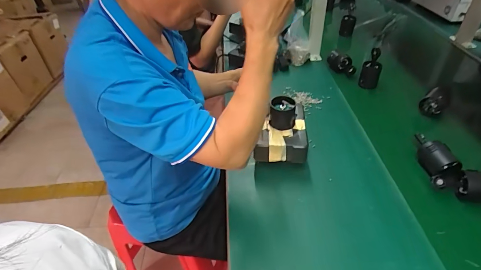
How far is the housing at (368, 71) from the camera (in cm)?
84.3
